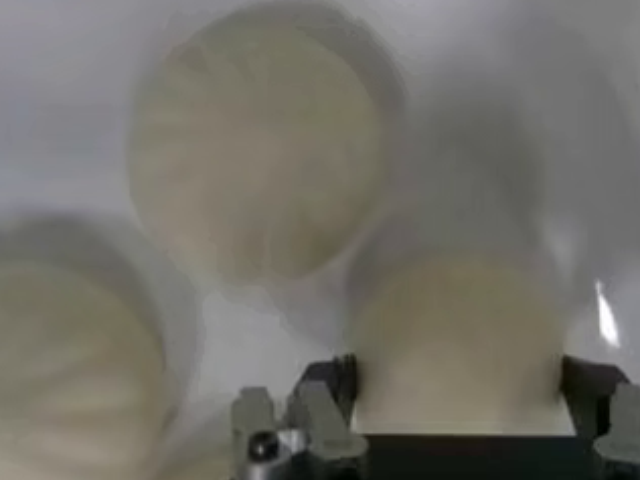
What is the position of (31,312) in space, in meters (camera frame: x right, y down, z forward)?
(-0.081, 0.020, 0.206)

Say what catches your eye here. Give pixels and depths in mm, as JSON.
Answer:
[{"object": "steamed baozi", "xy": [456, 337], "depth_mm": 210}]

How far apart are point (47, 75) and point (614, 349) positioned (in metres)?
0.219

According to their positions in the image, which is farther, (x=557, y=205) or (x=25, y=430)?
(x=557, y=205)

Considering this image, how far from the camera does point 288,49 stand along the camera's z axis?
22.7 centimetres

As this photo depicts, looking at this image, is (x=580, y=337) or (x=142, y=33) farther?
(x=580, y=337)

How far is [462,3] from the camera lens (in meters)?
0.227

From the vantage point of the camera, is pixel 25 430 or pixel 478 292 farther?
pixel 478 292

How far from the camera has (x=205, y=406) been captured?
0.766 feet

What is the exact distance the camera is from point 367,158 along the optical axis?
9.23 inches

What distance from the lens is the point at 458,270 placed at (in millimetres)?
222

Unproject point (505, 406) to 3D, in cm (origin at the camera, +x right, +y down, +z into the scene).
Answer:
(5.8, 5.2, 20.7)

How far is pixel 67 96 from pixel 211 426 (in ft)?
0.378

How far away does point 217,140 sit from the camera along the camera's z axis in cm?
22.9

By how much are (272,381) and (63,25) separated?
13.0cm

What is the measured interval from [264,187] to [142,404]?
0.252 feet

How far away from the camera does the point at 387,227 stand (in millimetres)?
239

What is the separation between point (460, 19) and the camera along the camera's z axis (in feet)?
0.748
